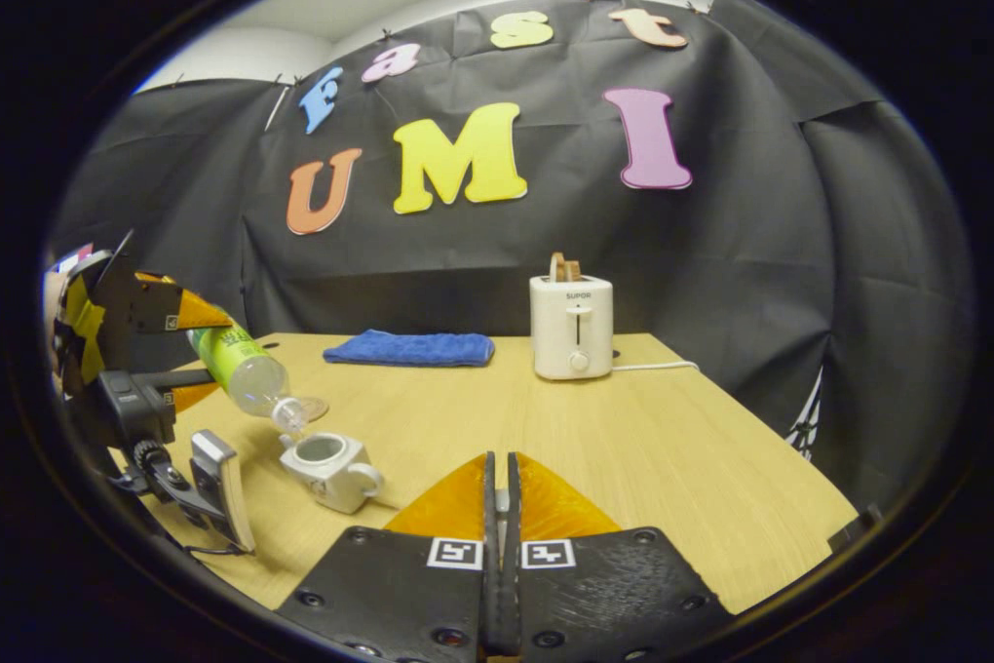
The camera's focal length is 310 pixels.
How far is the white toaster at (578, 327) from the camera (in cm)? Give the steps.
Actual size ~ 12.5 cm
Opposite edges: (531, 327), (612, 327)
Size in pixels = 612 - 531 = 81 px
Distance = focal length * actual size / size in pixels = 310 * 12.5 / 81 = 47.8 cm
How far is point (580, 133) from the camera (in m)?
0.57
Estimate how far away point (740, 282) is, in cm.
54.2
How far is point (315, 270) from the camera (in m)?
0.80
